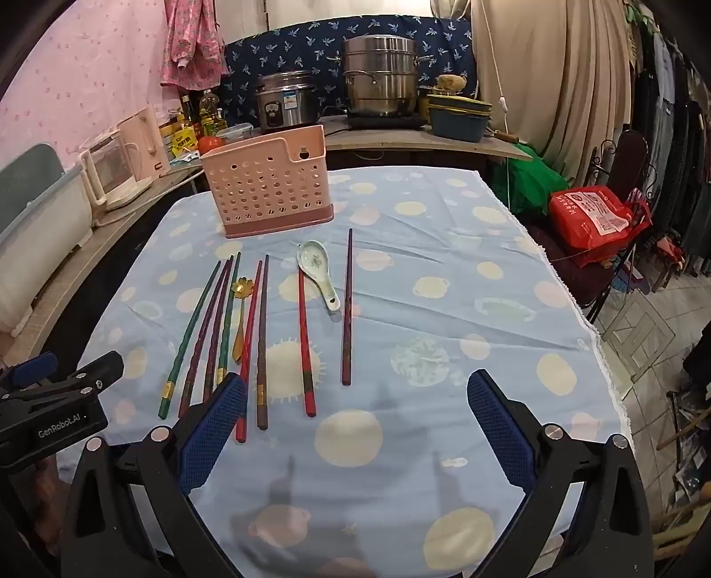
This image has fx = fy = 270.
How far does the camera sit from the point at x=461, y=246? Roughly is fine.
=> 35 centimetres.
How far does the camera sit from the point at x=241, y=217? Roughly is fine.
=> 39 centimetres.
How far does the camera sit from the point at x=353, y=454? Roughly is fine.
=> 18 centimetres.
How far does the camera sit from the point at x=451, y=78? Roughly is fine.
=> 77 centimetres.
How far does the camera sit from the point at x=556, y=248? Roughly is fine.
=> 79 centimetres.
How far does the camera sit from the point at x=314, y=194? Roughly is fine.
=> 39 centimetres.
